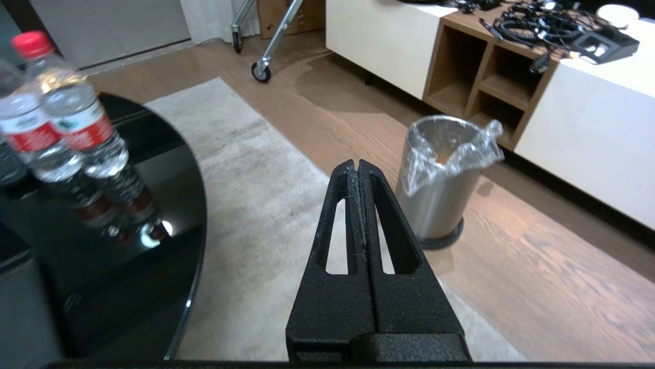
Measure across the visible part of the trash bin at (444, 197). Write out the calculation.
True size ≈ 36.2 cm
Edges: (435, 248), (460, 119)
Size in the image = √((460 − 435)² + (248 − 119)²) = 131 px
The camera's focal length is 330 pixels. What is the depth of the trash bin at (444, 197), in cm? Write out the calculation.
Depth = focal length × true size ÷ size in the image = 330 × 36.2 ÷ 131 = 91.2 cm
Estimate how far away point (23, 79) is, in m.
0.42
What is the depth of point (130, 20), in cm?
237.0
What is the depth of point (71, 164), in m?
0.49
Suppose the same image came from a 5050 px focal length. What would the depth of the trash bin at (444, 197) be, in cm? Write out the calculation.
Depth = focal length × true size ÷ size in the image = 5050 × 36.2 ÷ 131 = 1395.5 cm
